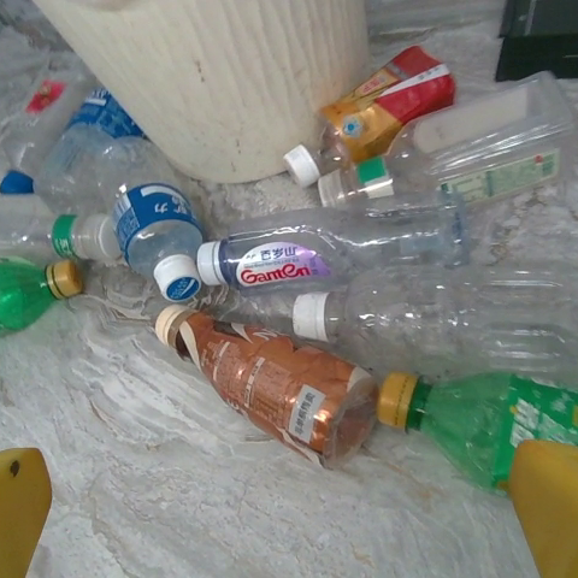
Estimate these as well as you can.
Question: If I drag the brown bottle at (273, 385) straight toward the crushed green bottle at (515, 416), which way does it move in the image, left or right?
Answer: right

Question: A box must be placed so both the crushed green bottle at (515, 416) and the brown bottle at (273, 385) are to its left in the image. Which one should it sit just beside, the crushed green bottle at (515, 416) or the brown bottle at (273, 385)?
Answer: the crushed green bottle

